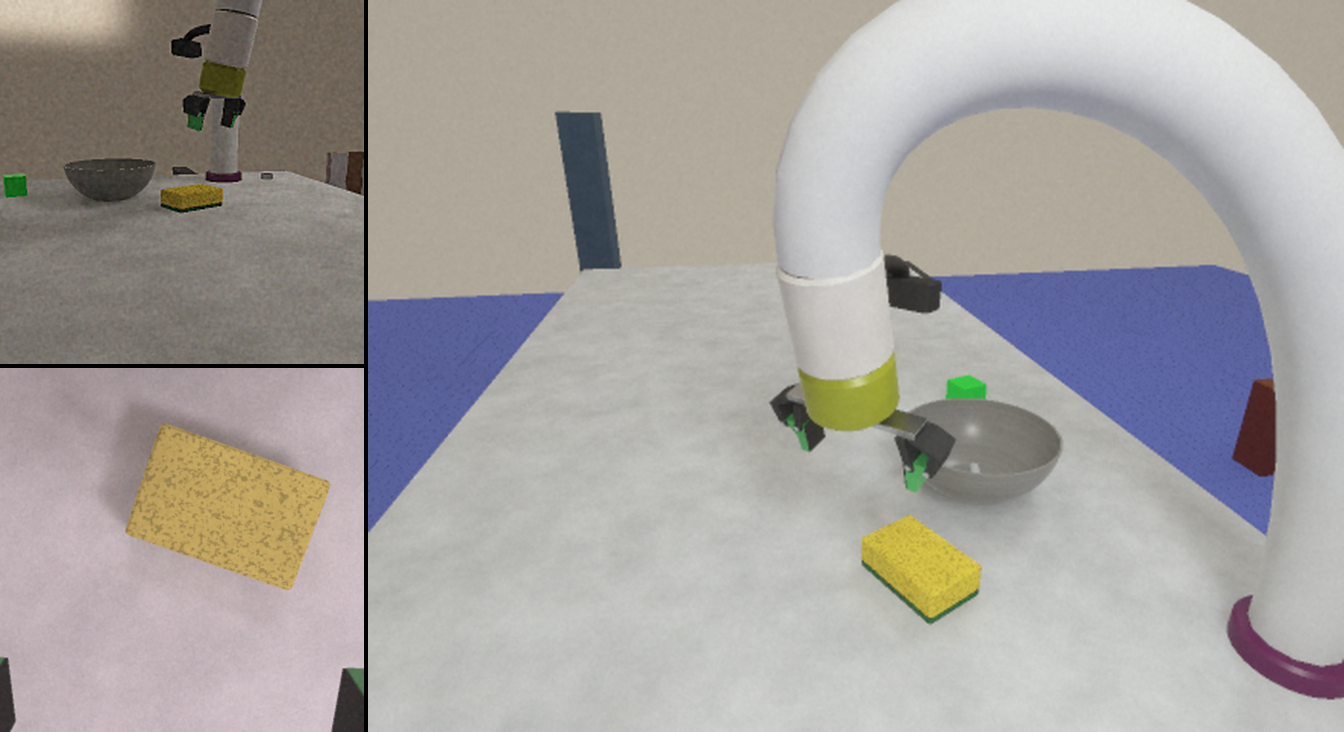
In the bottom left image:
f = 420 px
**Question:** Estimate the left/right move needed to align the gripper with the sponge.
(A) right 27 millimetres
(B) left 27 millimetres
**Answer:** (A)

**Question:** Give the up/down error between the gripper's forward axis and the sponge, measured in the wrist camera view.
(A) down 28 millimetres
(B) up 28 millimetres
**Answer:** (B)

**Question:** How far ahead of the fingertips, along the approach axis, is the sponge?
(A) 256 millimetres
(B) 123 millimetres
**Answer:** (B)

